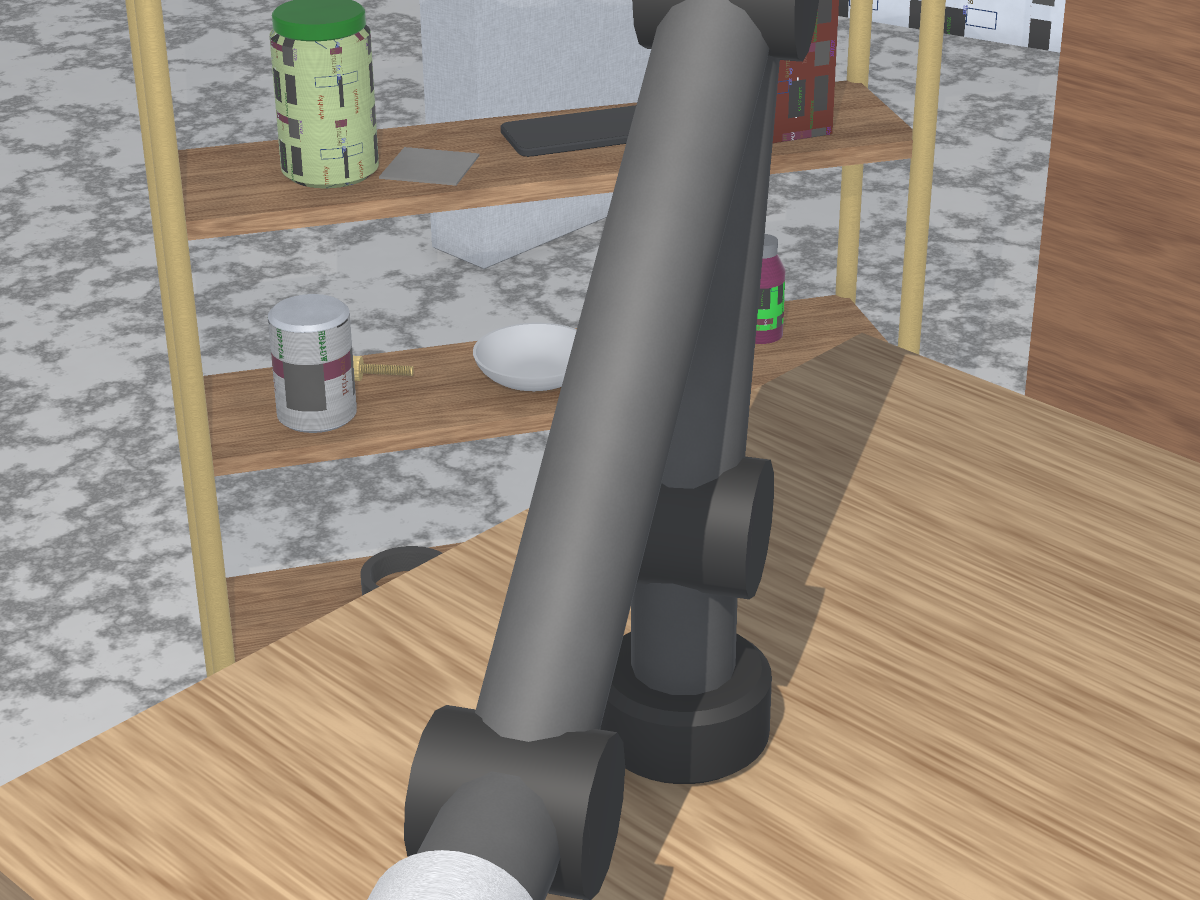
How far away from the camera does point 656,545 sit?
0.787m

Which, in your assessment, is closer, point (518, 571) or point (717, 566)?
point (518, 571)

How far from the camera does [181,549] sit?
269.9 cm

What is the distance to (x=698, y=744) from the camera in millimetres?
819

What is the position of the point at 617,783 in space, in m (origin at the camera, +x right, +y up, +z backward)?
(0.006, -0.108, -0.692)

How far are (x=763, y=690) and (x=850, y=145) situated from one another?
1.189m

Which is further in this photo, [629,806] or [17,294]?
[17,294]

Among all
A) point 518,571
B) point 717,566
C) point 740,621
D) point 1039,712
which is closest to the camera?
point 518,571

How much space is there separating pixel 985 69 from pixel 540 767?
12.282 ft

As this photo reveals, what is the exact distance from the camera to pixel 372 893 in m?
0.608

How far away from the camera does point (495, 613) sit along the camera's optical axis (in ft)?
3.074

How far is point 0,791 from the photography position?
0.832m

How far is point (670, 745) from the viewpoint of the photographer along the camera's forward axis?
0.819 metres

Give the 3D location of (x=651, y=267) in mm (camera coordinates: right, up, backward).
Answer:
(17, 61, -711)

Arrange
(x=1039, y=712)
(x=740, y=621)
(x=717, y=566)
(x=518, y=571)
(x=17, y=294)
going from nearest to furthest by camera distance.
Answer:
(x=518, y=571), (x=717, y=566), (x=1039, y=712), (x=740, y=621), (x=17, y=294)

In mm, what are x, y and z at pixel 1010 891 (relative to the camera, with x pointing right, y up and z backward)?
(150, -161, -778)

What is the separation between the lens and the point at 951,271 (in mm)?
3403

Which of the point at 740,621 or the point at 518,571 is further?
the point at 740,621

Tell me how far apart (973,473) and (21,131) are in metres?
3.243

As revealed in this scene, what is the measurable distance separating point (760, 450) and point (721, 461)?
0.910ft

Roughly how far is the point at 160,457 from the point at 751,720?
7.151ft

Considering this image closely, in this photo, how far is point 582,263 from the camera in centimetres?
344.0

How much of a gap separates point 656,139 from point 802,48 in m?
0.073
